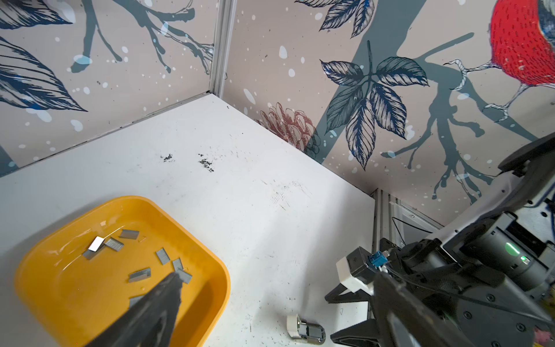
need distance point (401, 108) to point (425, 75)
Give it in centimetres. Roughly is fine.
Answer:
approximately 9cm
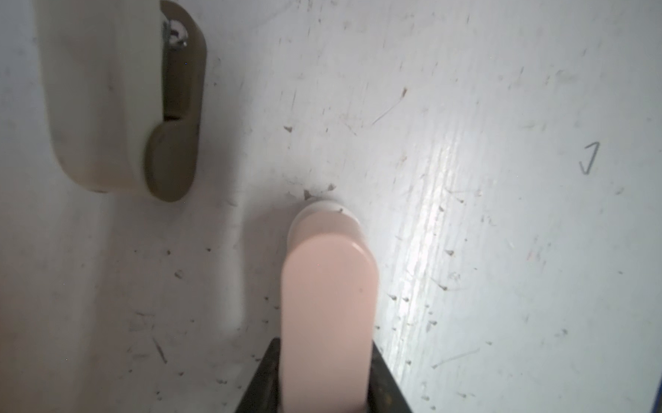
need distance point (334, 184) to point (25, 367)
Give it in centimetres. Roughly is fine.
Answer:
approximately 15cm
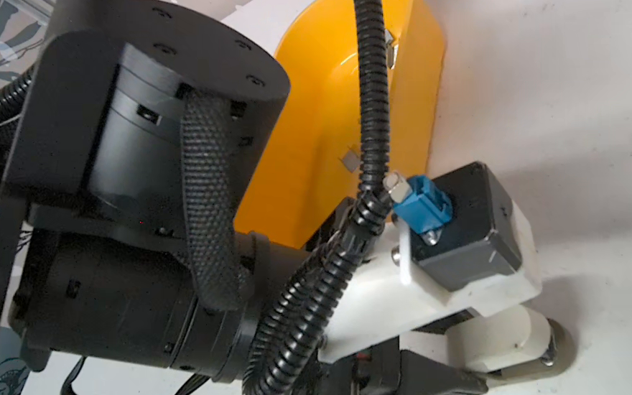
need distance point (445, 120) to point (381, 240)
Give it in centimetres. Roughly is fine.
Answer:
approximately 22cm
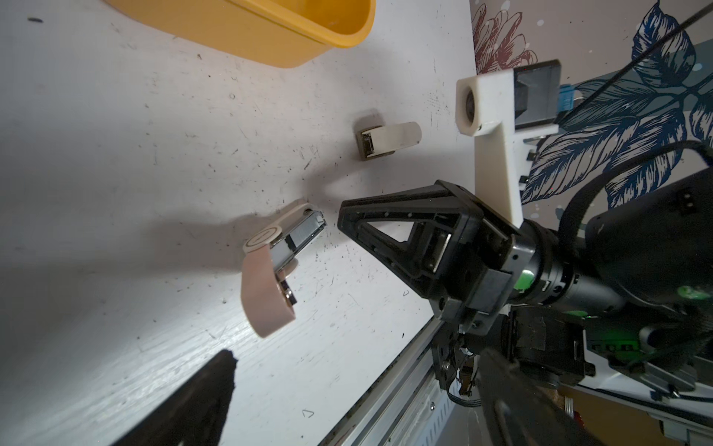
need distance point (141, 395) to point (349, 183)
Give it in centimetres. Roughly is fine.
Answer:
approximately 19cm
